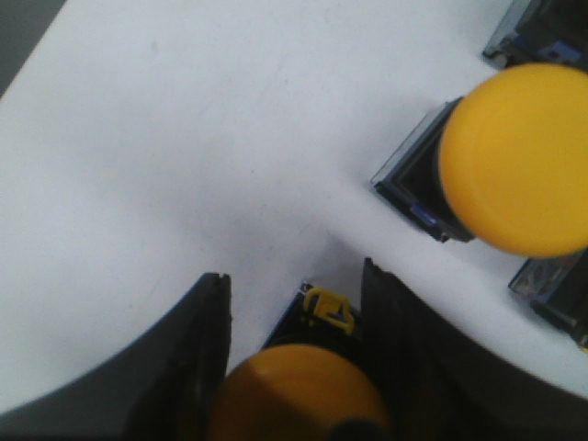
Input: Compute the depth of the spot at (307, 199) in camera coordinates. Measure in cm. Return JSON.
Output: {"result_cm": 16.4}
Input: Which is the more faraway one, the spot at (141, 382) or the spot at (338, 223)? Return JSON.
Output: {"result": "spot at (338, 223)"}
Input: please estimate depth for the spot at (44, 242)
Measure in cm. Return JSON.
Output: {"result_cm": 16.5}
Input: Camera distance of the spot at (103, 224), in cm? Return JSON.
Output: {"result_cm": 16.5}
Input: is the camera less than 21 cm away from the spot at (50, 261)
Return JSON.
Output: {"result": true}
